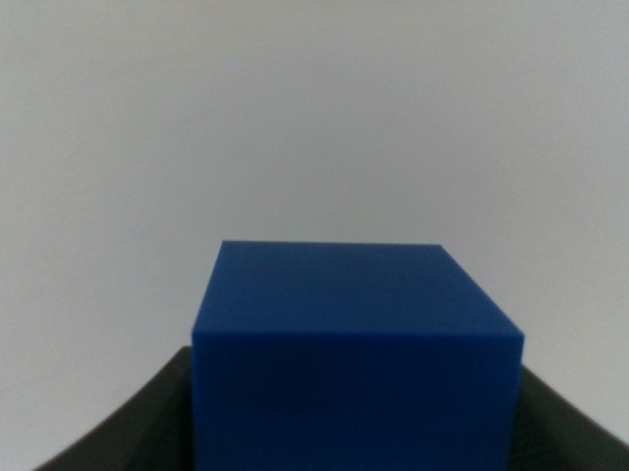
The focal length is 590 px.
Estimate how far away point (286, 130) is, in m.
0.264
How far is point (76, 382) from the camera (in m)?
0.279
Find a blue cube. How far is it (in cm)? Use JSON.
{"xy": [355, 344], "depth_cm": 10.6}
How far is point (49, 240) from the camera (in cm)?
26.8
